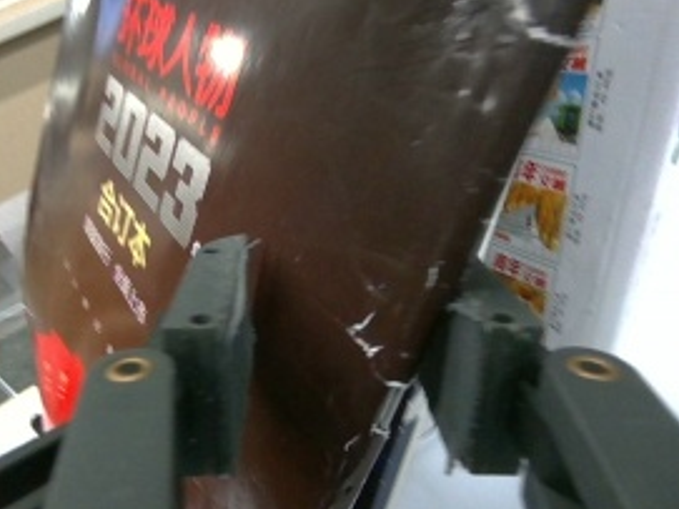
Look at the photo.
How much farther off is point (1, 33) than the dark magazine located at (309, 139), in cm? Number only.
103
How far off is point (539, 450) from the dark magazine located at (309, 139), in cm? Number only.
6
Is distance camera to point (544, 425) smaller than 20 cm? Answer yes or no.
Yes.
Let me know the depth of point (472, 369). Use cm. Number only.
8
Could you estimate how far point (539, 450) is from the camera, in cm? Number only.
7
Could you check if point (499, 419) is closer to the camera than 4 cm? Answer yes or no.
No.
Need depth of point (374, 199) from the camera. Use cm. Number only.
9
